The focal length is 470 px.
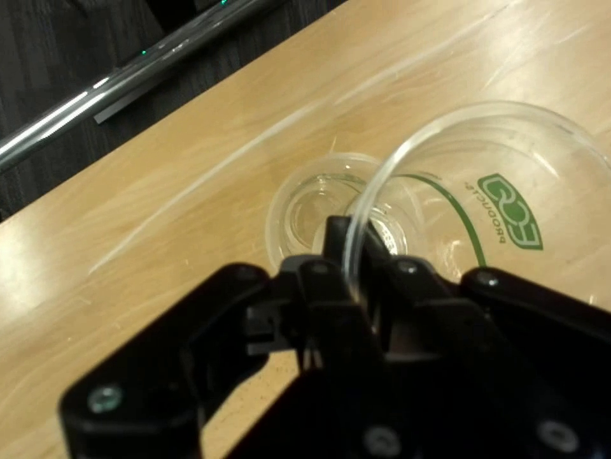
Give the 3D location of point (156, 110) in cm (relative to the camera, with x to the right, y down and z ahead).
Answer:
(-41.8, -33.2, 127.9)

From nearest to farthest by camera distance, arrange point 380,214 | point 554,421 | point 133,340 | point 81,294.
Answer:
1. point 554,421
2. point 133,340
3. point 380,214
4. point 81,294

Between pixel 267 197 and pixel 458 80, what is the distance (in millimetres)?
191

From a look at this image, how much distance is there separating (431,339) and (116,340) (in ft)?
1.156

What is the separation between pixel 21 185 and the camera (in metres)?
1.274

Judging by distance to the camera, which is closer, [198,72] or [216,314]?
[216,314]

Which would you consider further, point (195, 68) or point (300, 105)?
point (195, 68)

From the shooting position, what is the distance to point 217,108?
0.394 metres

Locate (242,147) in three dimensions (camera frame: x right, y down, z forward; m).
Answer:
(-0.054, -0.070, 0.396)

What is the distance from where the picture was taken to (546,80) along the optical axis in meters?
0.413

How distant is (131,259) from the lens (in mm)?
388

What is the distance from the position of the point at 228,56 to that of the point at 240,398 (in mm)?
1297

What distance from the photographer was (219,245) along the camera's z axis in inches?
15.49

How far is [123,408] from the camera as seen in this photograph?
7.8 cm

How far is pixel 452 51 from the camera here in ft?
1.345

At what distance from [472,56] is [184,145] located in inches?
10.13

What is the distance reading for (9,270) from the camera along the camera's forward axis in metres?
0.380
